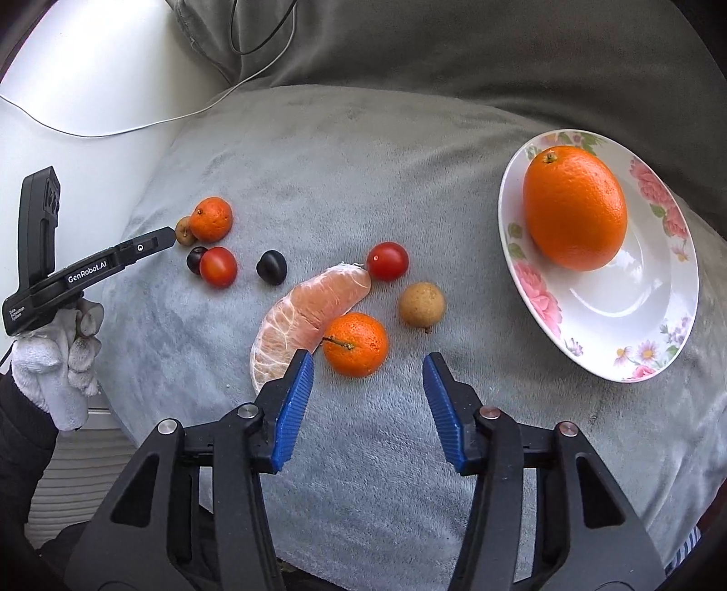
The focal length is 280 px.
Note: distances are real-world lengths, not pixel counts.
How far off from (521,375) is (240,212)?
0.253 metres

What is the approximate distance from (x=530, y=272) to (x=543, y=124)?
16.2 centimetres

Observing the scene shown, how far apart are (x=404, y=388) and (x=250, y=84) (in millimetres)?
422

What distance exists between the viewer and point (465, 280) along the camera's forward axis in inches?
6.55

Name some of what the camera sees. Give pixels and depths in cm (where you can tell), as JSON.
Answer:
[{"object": "pomelo segment", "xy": [309, 313], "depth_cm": 17.0}, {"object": "mandarin", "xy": [356, 343], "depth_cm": 14.5}, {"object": "blanket", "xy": [363, 159], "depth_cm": 20.9}, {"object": "plate", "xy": [636, 318]}]

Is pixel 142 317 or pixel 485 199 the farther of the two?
pixel 142 317

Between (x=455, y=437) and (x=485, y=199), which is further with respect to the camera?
(x=485, y=199)

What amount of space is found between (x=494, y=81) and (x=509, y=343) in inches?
9.36

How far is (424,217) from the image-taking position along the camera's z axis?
18.4cm

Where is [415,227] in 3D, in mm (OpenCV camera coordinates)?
(33, -40, 184)

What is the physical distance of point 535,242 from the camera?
0.138 meters

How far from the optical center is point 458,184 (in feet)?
0.602

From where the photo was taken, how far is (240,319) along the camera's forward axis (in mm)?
196

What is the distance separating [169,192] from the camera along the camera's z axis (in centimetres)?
27.1

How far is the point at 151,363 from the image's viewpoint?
0.679 ft

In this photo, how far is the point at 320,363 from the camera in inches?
6.80

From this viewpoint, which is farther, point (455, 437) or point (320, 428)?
point (320, 428)

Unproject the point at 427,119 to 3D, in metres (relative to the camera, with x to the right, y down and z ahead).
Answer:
(0.053, -0.144, 0.206)
